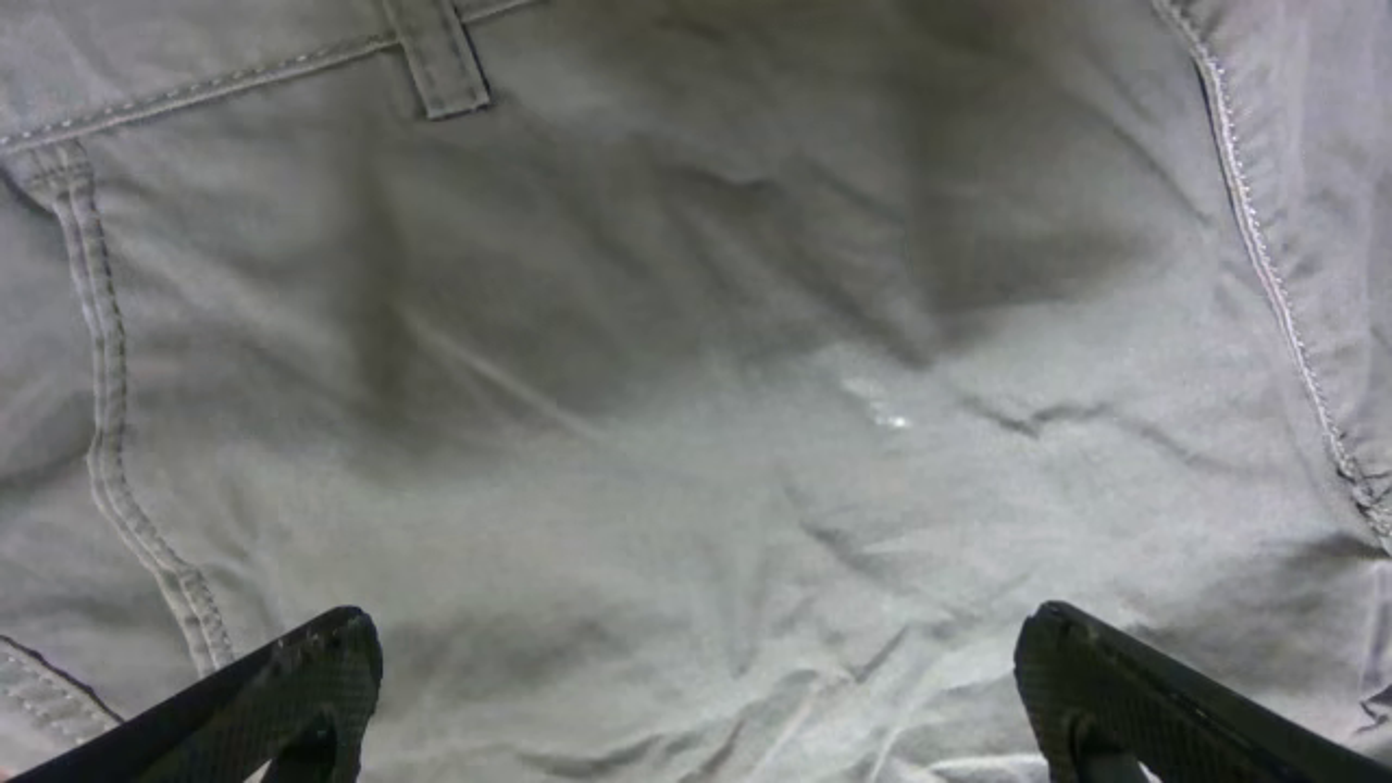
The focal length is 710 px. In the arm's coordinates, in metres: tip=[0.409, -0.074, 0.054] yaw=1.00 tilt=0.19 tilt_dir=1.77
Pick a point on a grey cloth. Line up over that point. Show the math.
Grey cloth: at (688, 344)
Going straight down, the gripper lands at: (660, 456)
Offset right in the picture ≈ 0.006 m
Offset up in the picture ≈ 0.025 m
Picture right, in the arm's axes = (cos(yaw), sin(yaw)) = (cos(1.00), sin(1.00)) = (0.540, 0.841)
Picture up, in the arm's axes = (-sin(yaw), cos(yaw)) = (-0.841, 0.540)
Move = offset right × picture right + offset up × picture up = 0.006 × (0.540, 0.841) + 0.025 × (-0.841, 0.540) = (-0.018, 0.019) m
New position = tip + move = (0.409, -0.074) + (-0.018, 0.019) = (0.391, -0.055) m
Distance to move = √((-0.018)² + 0.019²) = 0.026 m
Lined up already (within 0.02 m)? 0.026 ≥ 0.02, so no
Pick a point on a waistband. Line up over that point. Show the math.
Waistband: at (109, 61)
Going straight down, the gripper lands at: (660, 456)
Offset right in the picture ≈ -0.091 m
Offset up in the picture ≈ 0.077 m
Picture right, in the arm's axes = (cos(yaw), sin(yaw)) = (cos(1.00), sin(1.00)) = (0.540, 0.841)
Picture up, in the arm's axes = (-sin(yaw), cos(yaw)) = (-0.841, 0.540)
Move = offset right × picture right + offset up × picture up = -0.091 × (0.540, 0.841) + 0.077 × (-0.841, 0.540) = (-0.114, -0.035) m
New position = tip + move = (0.409, -0.074) + (-0.114, -0.035) = (0.295, -0.109) m
Distance to move = √((-0.114)² + (-0.035)²) = 0.119 m
Lined up already (within 0.02 m)? 0.119 ≥ 0.02, so no
